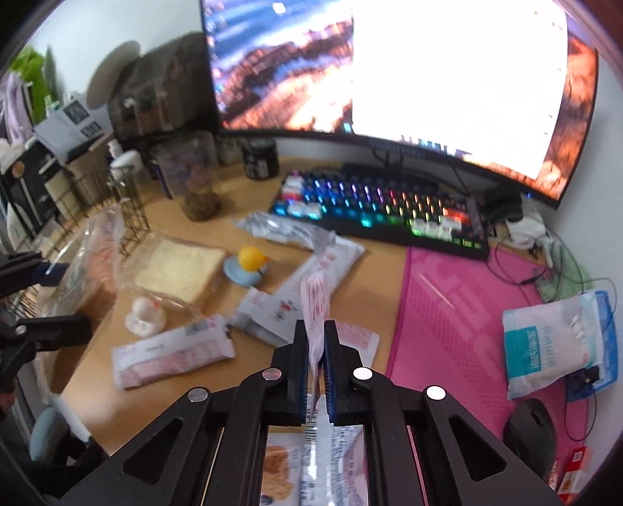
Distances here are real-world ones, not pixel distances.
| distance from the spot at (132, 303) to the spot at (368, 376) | 30 cm. |
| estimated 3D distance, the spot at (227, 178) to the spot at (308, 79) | 26 cm. |
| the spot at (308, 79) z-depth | 23 cm. |
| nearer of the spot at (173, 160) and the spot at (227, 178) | The spot at (173, 160). |
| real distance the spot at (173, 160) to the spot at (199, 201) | 8 cm. |
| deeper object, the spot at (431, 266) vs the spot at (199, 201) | The spot at (199, 201). |
